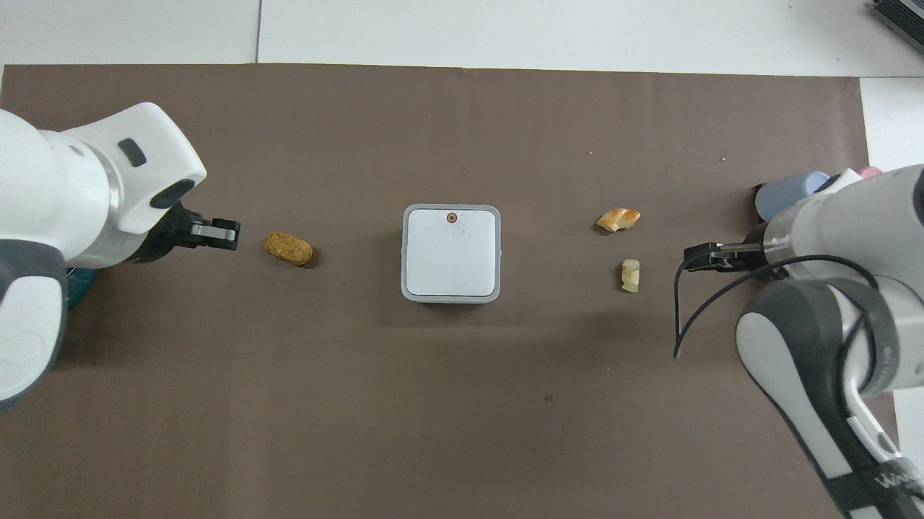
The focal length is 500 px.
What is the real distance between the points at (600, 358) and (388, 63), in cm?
66.5
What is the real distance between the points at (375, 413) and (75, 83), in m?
0.835
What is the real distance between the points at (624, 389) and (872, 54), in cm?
79.6
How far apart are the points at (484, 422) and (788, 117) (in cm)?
79.5
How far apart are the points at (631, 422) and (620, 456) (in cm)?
6.0
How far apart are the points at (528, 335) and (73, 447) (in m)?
0.783
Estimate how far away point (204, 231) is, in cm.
88.2
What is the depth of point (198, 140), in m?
0.900
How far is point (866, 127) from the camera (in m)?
0.922
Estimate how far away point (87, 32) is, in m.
0.943
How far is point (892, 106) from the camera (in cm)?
92.7
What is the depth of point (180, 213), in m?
0.885
